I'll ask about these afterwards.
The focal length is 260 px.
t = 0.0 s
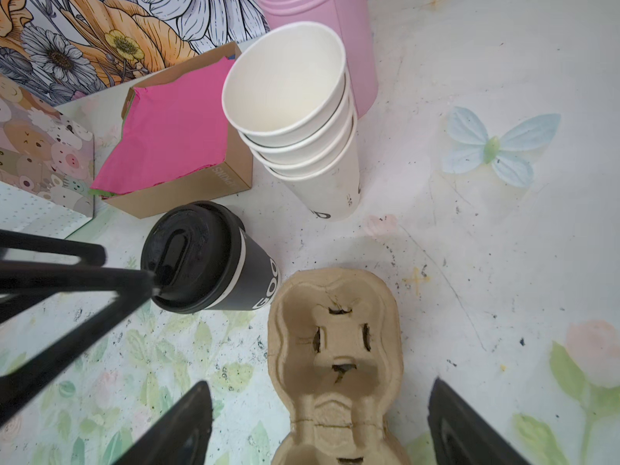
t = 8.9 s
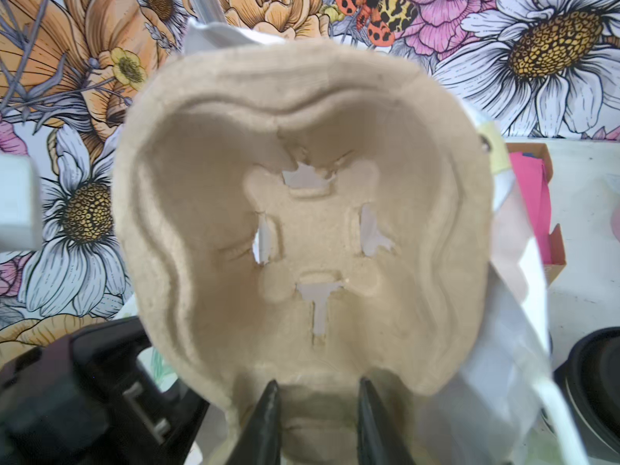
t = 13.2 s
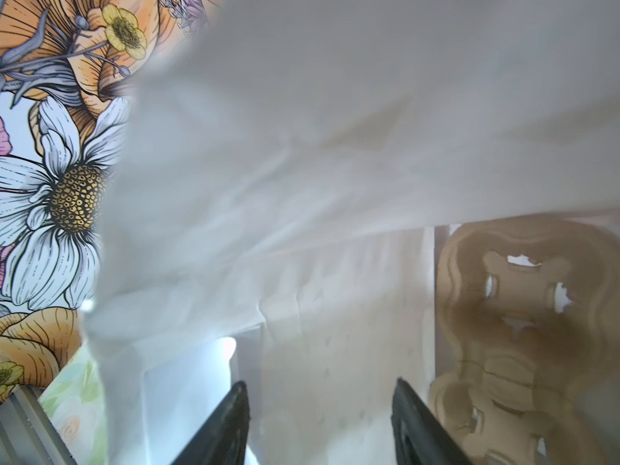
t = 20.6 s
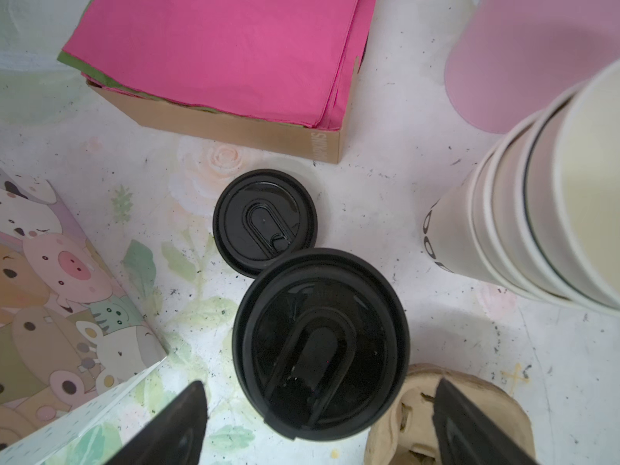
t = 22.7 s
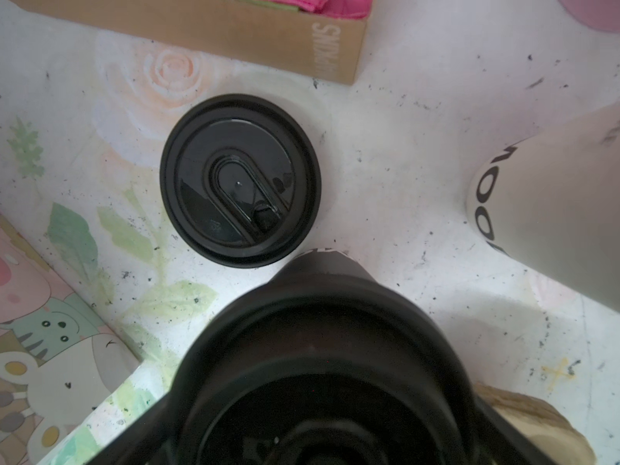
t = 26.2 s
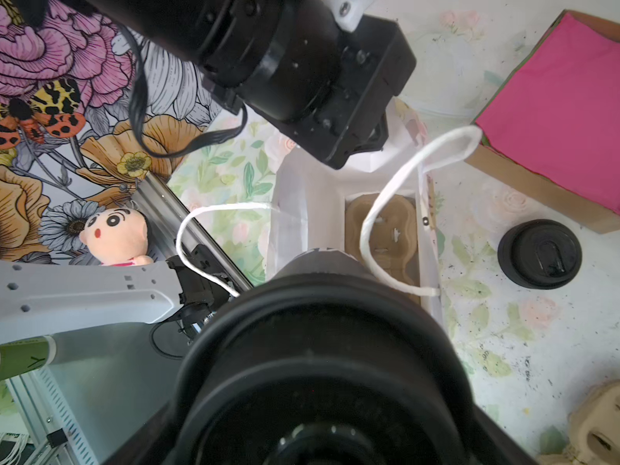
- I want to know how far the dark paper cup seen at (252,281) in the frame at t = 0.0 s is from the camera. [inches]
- 9.4 inches
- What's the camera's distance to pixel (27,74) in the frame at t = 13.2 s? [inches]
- 13.9 inches
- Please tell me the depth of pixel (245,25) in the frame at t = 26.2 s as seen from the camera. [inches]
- 4.3 inches
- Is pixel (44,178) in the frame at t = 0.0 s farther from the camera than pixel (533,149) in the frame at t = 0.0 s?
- yes
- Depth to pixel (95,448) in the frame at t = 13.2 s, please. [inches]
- 14.2 inches
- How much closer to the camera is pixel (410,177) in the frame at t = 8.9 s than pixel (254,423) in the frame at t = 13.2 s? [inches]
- 1.2 inches
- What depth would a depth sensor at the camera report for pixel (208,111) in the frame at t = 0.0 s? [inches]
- 15.4 inches
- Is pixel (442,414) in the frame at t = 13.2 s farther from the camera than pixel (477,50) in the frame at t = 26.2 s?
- no
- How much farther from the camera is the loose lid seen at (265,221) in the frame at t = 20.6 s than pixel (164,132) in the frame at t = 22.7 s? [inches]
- 1.7 inches
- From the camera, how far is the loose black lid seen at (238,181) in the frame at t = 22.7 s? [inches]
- 5.5 inches
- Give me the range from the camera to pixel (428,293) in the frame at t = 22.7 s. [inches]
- 7.1 inches
